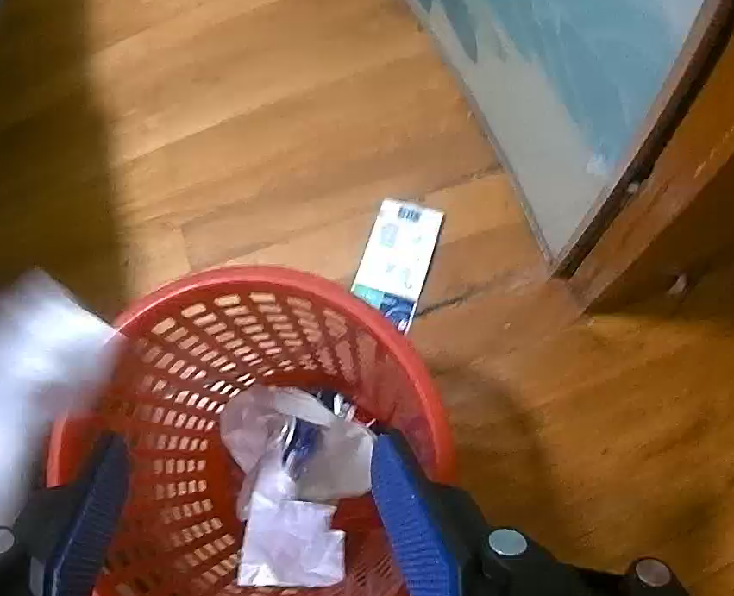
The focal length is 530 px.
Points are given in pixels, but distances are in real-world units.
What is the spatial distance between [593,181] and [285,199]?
1.248 feet

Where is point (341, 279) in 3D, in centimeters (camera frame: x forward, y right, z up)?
(62.4, -3.0, 2.2)

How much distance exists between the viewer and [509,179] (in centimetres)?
64.1

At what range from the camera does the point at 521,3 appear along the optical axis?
0.391m

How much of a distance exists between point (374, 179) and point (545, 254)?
0.756ft

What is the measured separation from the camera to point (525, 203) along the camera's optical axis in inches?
24.45

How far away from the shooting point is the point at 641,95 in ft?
1.015

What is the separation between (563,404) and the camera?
0.579m

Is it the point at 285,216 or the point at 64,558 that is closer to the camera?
the point at 64,558

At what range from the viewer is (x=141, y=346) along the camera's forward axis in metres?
0.391

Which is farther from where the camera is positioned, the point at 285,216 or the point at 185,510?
the point at 285,216

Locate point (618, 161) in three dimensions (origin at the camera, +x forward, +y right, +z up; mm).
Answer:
(376, 204, 105)

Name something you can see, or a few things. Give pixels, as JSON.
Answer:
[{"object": "red mesh basket", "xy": [160, 373]}]

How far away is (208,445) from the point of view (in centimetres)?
48.7

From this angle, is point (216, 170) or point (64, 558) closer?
point (64, 558)

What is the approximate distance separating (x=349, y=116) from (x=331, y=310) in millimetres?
410

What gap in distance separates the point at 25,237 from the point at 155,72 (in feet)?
1.105

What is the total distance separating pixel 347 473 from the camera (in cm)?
47.9
